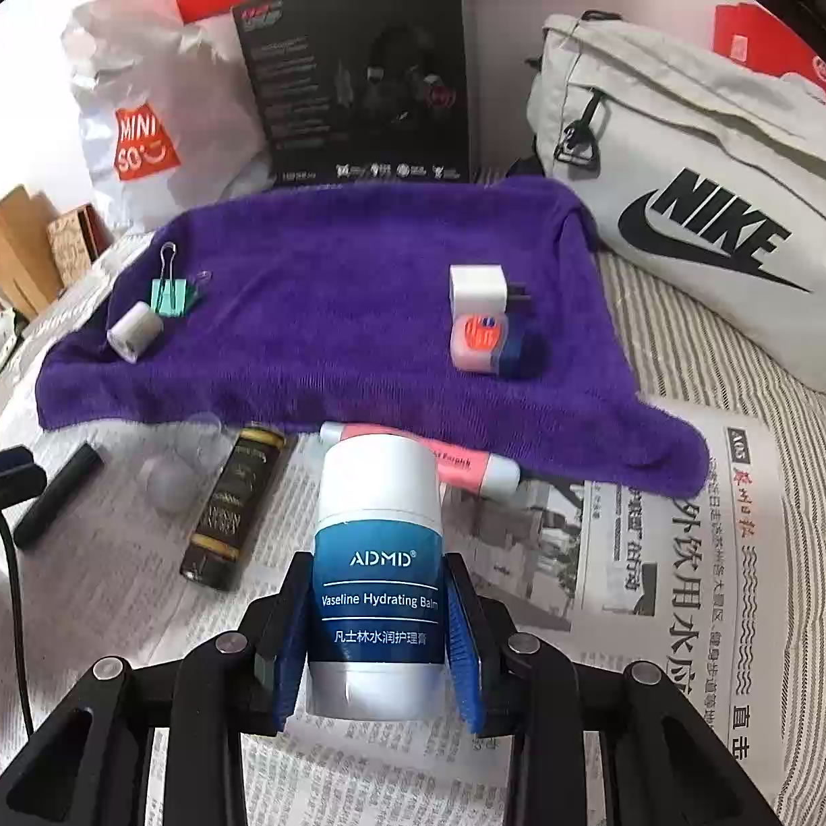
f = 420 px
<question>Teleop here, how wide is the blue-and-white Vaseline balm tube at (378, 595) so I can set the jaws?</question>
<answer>Around 3.2 centimetres, I'd say.</answer>
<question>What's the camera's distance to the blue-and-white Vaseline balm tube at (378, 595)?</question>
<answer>It's roughly 9.2 centimetres from the lens.</answer>
